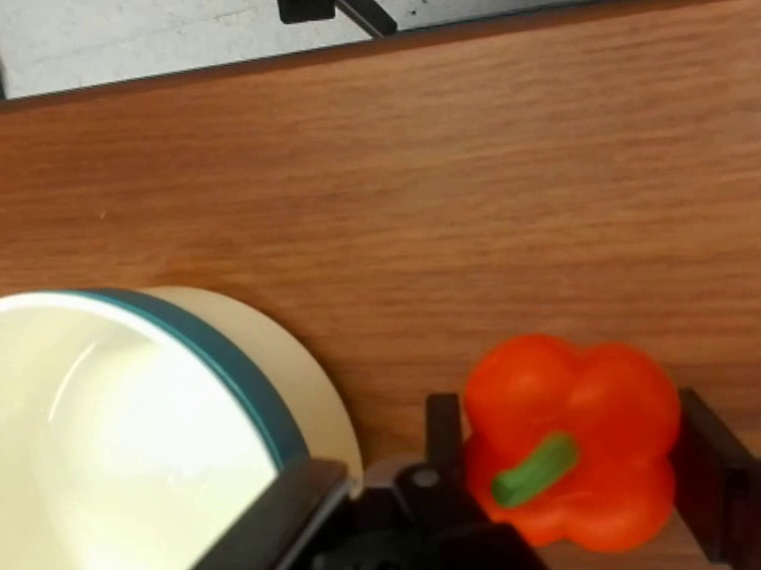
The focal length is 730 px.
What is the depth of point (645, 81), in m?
0.20
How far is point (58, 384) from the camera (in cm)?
24.2
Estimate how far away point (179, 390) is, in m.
0.24
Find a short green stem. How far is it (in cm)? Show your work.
Position in the image: (536, 472)
Endpoints: (495, 501), (574, 443)
Apparent size = √((574 - 495)² + (501 - 443)²) = 98 px
Physical size ≈ 2.0 cm
Distance from the camera = focal length · physical size / apparent size = 730 · 2.0 / 98 = 14.9 cm
